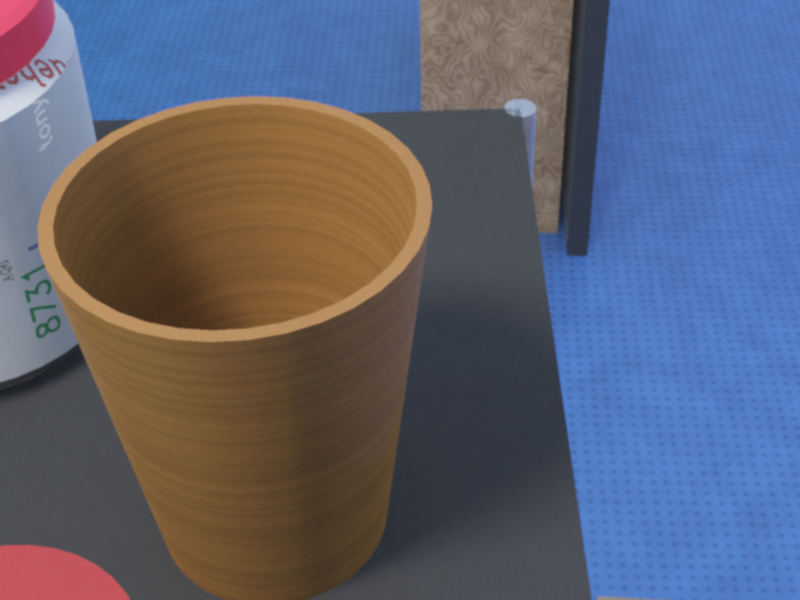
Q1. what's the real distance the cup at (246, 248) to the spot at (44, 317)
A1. Best guess: 2.7 inches.

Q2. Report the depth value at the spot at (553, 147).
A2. Roughly 94.7 inches.

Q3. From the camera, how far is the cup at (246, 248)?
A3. Maybe 12.8 inches.

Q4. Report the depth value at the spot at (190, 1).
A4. Maybe 125.7 inches.

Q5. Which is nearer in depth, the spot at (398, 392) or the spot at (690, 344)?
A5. That would be the spot at (398, 392).

